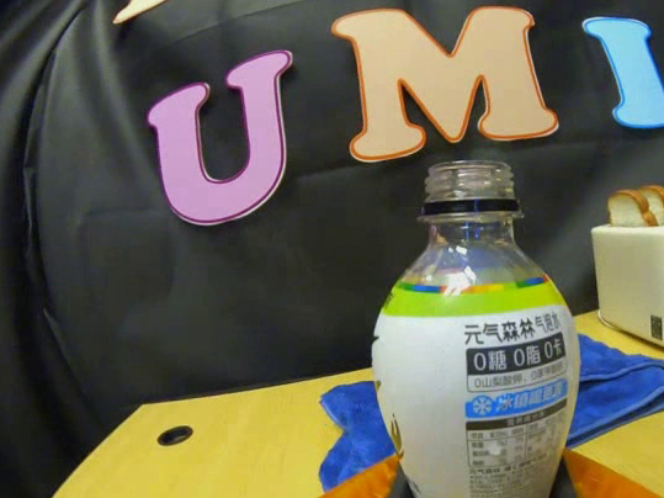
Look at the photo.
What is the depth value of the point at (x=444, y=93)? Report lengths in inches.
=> 22.3 in
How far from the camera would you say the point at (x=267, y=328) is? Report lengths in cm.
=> 62.6 cm
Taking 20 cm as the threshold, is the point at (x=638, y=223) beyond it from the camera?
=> Yep
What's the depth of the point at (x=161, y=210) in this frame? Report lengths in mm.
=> 650 mm
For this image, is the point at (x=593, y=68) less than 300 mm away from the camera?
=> Nope
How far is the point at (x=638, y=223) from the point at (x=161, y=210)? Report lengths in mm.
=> 726 mm
